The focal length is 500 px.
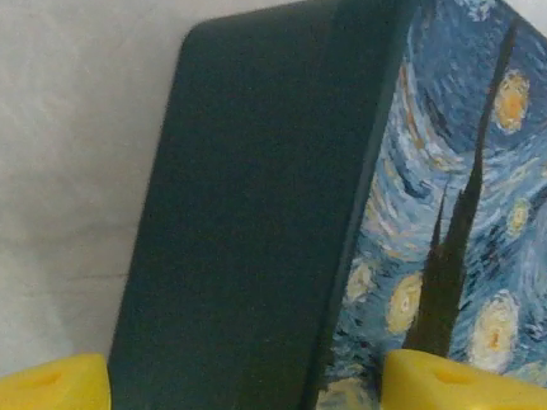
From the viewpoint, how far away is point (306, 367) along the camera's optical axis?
0.084 meters

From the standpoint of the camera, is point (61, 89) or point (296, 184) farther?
point (61, 89)

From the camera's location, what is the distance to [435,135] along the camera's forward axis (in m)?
0.091

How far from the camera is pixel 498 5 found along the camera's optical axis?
0.096m

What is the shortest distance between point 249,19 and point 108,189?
0.057 m

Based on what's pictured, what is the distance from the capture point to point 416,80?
0.085 metres

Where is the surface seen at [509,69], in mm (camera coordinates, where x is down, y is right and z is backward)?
(-27, 47, -102)

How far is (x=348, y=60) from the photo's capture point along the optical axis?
8.7cm

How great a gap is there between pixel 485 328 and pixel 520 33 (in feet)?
0.211

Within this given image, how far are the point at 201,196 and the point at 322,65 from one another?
0.042 meters

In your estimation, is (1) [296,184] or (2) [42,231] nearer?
(1) [296,184]

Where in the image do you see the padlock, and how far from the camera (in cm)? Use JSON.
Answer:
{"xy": [259, 240], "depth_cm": 9.7}

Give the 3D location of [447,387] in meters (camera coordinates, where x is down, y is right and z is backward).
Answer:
(0.027, 0.026, -0.077)

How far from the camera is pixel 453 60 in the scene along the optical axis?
90 mm

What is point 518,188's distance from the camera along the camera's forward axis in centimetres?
11.4

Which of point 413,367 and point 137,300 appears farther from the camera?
point 137,300

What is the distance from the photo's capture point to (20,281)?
0.393 feet
